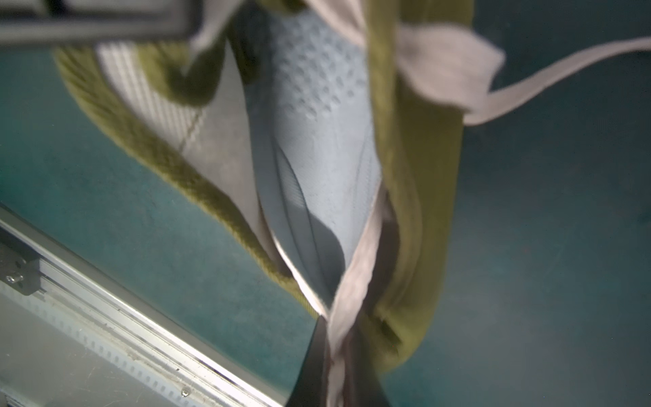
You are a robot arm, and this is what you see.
Tell which is farther away: point (452,368) or point (171,326).
point (171,326)
camera to point (516,347) distance pls
Answer in m.
0.159 m
Tell me: point (102,321) or point (508,262), which is nearer the camera?
point (508,262)
dist point (102,321) to point (186,205) (m)?
0.221 m
nearer the camera? point (589,132) or point (186,205)
point (589,132)
